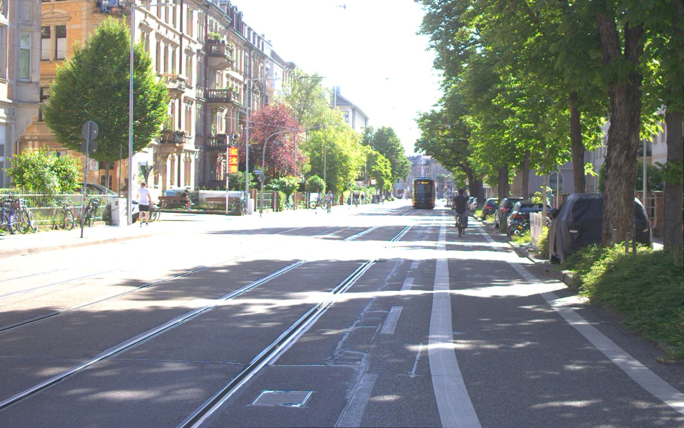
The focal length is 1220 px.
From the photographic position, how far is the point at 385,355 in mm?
11117

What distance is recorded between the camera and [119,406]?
835 centimetres

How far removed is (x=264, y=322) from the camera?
44.2ft

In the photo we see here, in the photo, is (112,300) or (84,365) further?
(112,300)

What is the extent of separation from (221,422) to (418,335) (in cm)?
501

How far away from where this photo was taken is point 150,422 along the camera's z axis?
7924 millimetres

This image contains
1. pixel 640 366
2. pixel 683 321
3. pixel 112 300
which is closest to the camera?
pixel 640 366

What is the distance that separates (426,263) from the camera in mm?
24371

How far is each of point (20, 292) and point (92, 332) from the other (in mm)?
4725

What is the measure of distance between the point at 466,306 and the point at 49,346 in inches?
254

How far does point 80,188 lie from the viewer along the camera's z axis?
41524 mm

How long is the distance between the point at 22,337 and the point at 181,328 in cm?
175

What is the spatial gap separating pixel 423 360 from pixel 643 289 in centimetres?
553

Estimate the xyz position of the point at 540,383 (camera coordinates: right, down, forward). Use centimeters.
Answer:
(158, 136, 962)

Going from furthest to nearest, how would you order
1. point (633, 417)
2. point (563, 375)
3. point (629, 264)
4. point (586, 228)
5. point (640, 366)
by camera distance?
point (586, 228), point (629, 264), point (640, 366), point (563, 375), point (633, 417)

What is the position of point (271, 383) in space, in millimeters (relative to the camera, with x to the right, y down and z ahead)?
(-529, 1332, 9412)

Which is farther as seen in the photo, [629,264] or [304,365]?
[629,264]

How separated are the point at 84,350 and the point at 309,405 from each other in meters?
3.42

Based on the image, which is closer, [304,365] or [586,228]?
[304,365]

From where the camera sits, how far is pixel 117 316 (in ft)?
45.5

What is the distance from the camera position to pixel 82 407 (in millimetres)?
8258

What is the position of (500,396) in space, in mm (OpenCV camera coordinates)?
(1179, 1357, 8929)

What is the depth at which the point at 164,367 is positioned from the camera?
1012 cm
